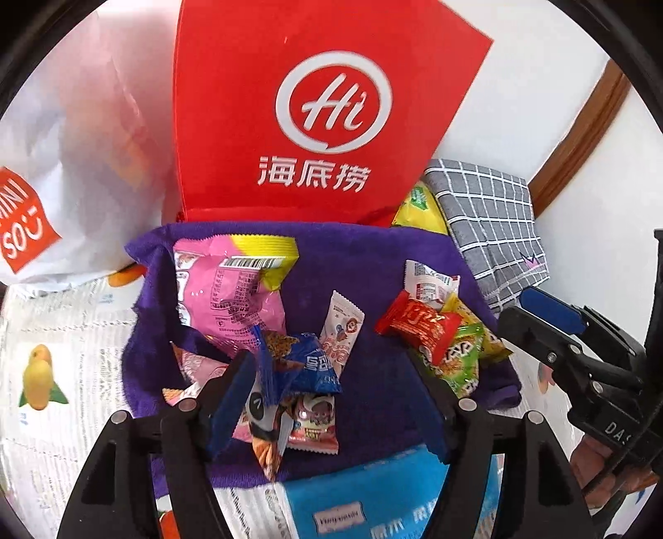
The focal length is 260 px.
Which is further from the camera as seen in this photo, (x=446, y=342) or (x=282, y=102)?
(x=446, y=342)

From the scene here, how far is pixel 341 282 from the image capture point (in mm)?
252

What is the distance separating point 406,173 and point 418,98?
0.08 m

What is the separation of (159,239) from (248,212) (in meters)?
0.08

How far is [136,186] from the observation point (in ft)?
0.50

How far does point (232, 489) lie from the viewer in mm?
130

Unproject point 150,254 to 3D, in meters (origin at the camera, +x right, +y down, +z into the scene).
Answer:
(-0.148, -0.028, 0.176)

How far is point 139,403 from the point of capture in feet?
0.36

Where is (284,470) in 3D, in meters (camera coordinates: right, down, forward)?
(-0.026, 0.112, 0.126)

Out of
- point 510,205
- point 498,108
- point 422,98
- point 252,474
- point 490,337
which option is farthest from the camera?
point 510,205

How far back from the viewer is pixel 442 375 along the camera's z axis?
0.605ft

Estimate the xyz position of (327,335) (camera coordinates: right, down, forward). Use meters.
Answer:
(0.001, 0.036, 0.191)

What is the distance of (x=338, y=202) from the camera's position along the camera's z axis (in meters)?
0.23

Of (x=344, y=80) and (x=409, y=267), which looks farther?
(x=409, y=267)

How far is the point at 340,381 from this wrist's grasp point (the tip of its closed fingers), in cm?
7.9

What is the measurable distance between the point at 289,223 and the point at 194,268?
10.8 centimetres

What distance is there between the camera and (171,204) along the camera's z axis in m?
0.21

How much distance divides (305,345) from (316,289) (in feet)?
0.28

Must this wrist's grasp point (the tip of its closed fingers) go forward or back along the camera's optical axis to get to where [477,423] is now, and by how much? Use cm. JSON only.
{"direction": "back", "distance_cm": 6.9}

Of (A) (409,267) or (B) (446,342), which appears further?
(A) (409,267)

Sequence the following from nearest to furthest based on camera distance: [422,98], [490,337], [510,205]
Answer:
[422,98], [490,337], [510,205]

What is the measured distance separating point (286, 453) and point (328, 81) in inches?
10.00

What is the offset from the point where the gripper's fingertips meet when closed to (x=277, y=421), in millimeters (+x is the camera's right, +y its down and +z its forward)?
(-28, 42, 0)

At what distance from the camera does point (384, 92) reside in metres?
0.14

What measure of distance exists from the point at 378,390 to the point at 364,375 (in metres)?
0.02

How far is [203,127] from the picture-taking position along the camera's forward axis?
0.13 meters

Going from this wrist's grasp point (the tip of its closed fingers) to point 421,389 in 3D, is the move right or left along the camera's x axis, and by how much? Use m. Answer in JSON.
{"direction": "right", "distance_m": 0.035}
